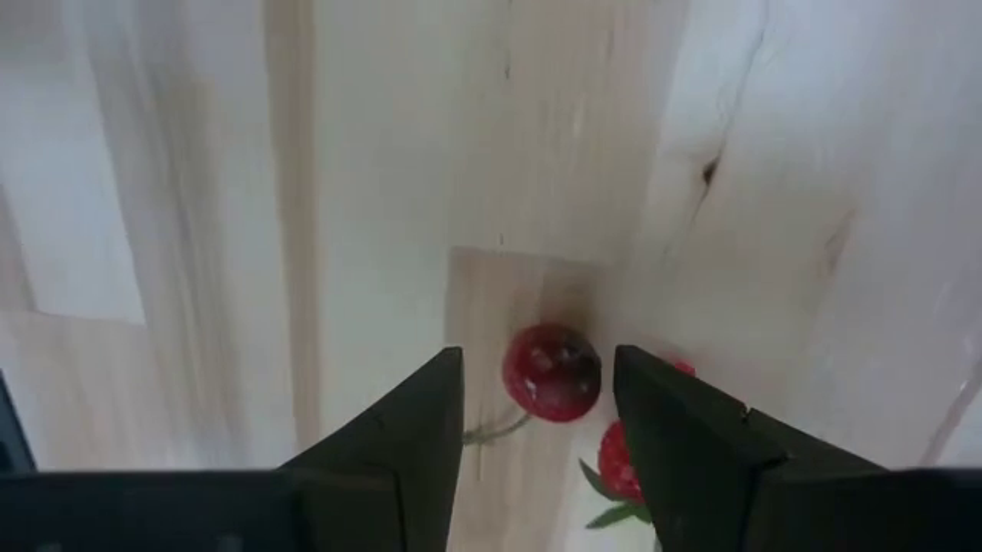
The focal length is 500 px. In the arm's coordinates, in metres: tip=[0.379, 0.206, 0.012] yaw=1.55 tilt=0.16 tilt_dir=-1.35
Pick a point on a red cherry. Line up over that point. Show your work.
Red cherry: at (551, 370)
Spot straight below the gripper: (542, 348)
Offset right in the picture ≈ 0.003 m
Offset up in the picture ≈ -0.004 m
Picture right, in the arm's axes = (cos(yaw), sin(yaw)) = (cos(1.55), sin(1.55)) = (0.021, 1.000)
Picture up, in the arm's axes = (-sin(yaw), cos(yaw)) = (-1.000, 0.021)
Move = offset right × picture right + offset up × picture up = 0.003 × (0.021, 1.000) + (-0.004) × (-1.000, 0.021) = (0.004, 0.003) m
Goal = tip + move = (0.379, 0.206) + (0.004, 0.003) = (0.383, 0.209) m
Distance to move = √(0.004² + 0.003²) = 0.005 m
Lined up already (within 0.02 m)? 0.005 < 0.02, so yes
